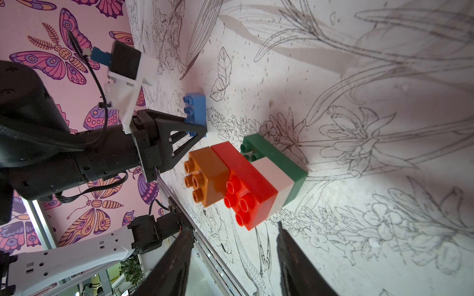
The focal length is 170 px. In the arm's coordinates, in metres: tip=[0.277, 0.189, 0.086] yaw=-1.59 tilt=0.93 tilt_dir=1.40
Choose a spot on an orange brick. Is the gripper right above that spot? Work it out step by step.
Orange brick: pixel (208, 177)
Spot straight below the gripper: (310, 189)
Gap right in the image ≈ -0.035 m
Gap up in the image ≈ 0.019 m
Image right, in the arm's axes = (cos(yaw), sin(yaw)) = (cos(-1.59), sin(-1.59)) = (-0.019, -1.000)
Image up, in the arm's axes = (-sin(yaw), cos(yaw)) = (1.000, -0.019)
Move = gap right * image right + gap up * image up = -0.035 * (-0.019, -1.000) + 0.019 * (1.000, -0.019) = (0.020, 0.035) m
Goal = tip + move = (0.277, 0.189) + (0.020, 0.035) = (0.297, 0.224) m
Length of the move = sqrt(0.020^2 + 0.035^2) = 0.040 m
Lined up (within 0.02 m)? 0.040 >= 0.02, so no
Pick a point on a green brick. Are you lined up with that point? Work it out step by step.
Green brick: pixel (255, 145)
Spot straight below the gripper: (310, 189)
Gap right in the image ≈ -0.050 m
Gap up in the image ≈ 0.025 m
Image right, in the arm's axes = (cos(yaw), sin(yaw)) = (cos(-1.59), sin(-1.59)) = (-0.019, -1.000)
Image up, in the arm's axes = (-sin(yaw), cos(yaw)) = (1.000, -0.019)
Move = gap right * image right + gap up * image up = -0.050 * (-0.019, -1.000) + 0.025 * (1.000, -0.019) = (0.026, 0.050) m
Goal = tip + move = (0.277, 0.189) + (0.026, 0.050) = (0.303, 0.239) m
Length of the move = sqrt(0.026^2 + 0.050^2) = 0.056 m
Lined up (within 0.02 m)? 0.056 >= 0.02, so no
